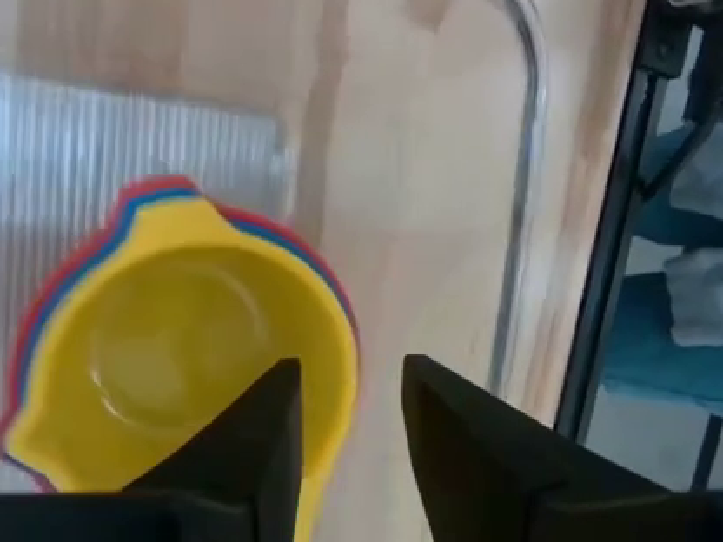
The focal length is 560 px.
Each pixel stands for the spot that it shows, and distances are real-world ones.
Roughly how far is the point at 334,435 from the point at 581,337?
0.517 feet

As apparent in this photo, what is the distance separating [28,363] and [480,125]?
0.591 ft

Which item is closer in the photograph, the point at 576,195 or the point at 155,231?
the point at 155,231

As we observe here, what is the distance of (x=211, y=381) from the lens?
0.578ft

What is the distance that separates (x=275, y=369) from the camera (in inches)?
3.81

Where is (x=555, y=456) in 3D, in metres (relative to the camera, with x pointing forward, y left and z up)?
(0.068, -0.022, -0.022)

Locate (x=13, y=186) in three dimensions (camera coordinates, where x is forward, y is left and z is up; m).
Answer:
(0.158, 0.104, 0.025)

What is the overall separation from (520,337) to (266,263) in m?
0.151

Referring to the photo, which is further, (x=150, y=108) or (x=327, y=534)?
(x=327, y=534)

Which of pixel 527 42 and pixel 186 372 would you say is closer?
pixel 186 372

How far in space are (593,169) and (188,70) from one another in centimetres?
17.4

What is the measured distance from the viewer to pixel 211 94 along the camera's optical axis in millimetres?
180

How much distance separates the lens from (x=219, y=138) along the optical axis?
0.183 m

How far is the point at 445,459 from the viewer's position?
83 millimetres

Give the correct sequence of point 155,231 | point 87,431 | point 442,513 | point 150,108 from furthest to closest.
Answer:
point 150,108, point 87,431, point 155,231, point 442,513

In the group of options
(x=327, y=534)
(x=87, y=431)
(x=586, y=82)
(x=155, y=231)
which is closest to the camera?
(x=155, y=231)

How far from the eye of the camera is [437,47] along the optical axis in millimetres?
213

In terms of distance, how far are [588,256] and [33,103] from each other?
0.741ft

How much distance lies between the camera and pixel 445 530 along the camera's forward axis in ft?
0.275

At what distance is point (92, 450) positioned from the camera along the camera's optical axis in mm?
140

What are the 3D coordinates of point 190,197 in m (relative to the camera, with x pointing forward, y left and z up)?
(0.123, 0.039, 0.017)

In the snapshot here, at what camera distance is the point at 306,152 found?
19.7cm

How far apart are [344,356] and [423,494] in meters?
0.053
